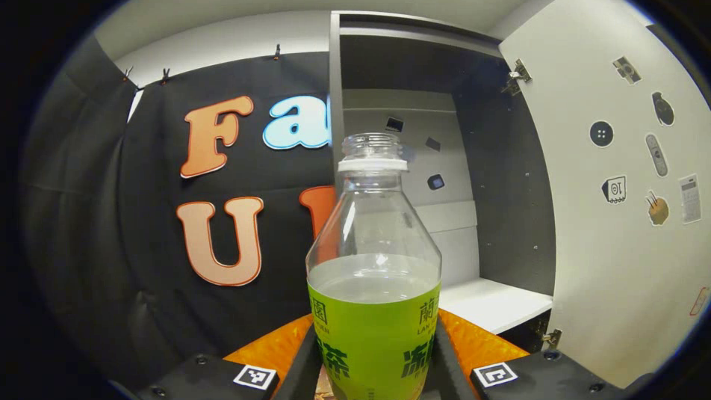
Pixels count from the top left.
the depth at pixel x=318, y=244?
10.7 cm
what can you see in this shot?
a bottle, an open cabinet, cutout letters, black cloth, stickers, gripper jaws
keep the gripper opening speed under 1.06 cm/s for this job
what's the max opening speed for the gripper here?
1.06 cm/s
Range to the cabinet at x=443, y=178?
57.7 cm
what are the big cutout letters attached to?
they're on the black cloth hanging on the left.
Pixel x=284, y=312 or the bottle at x=374, y=282, farther from camera?
Pixel x=284, y=312
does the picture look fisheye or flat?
it looks fisheye, with curved lines and dark corners.
Which is the more faraway one, pixel x=547, y=63 or pixel x=293, y=172?
Pixel x=293, y=172
